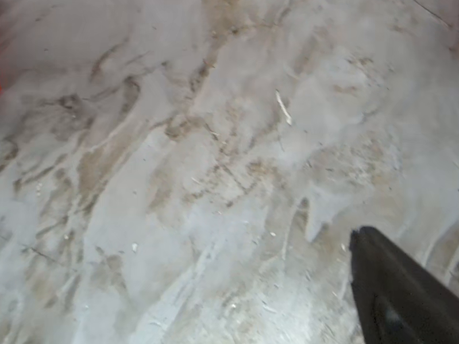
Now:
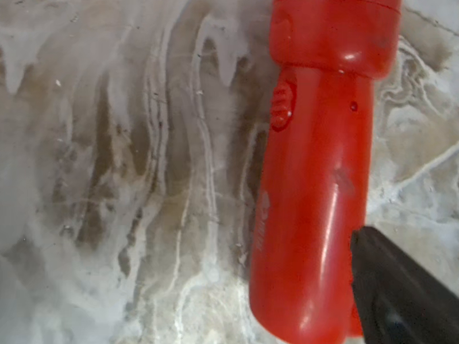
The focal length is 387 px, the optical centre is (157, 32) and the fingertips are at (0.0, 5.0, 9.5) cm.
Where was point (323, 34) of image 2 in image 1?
out of view
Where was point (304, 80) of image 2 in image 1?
out of view
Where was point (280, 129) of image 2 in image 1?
out of view
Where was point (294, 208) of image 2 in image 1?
out of view
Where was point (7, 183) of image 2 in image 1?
[287, 311]
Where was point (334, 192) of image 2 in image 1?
out of view
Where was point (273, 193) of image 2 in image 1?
out of view
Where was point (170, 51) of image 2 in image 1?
[430, 259]
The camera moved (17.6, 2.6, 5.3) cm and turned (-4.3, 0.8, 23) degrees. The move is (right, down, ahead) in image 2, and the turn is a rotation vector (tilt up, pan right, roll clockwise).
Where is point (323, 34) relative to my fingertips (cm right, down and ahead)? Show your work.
Match in image 1: out of view, so can't triangulate
Estimated depth ≈ 13.4 cm
Right of the camera = (x − centre x) × depth / focal length = (323 − 157) × 13.4 / 387 = 5.7 cm
Down from the camera = (y − centre y) × depth / focal length = (34 − 32) × 13.4 / 387 = 0.1 cm
Offset = (right, down, depth) − fingertips = (5.7, 0.1, 13.4) − (0.0, 5.0, 9.5) = (5.7, -4.9, 3.9) cm
If I closed now, would that point be between the fingertips? no
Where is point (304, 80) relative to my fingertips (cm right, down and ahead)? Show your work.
Match in image 1: out of view, so can't triangulate
Estimated depth ≈ 13.9 cm
Right of the camera = (x − centre x) × depth / focal length = (304 − 157) × 13.9 / 387 = 5.3 cm
Down from the camera = (y − centre y) × depth / focal length = (80 − 32) × 13.9 / 387 = 1.7 cm
Offset = (right, down, depth) − fingertips = (5.3, 1.7, 13.9) − (0.0, 5.0, 9.5) = (5.3, -3.3, 4.4) cm
If I closed now, would that point be between the fingertips? no
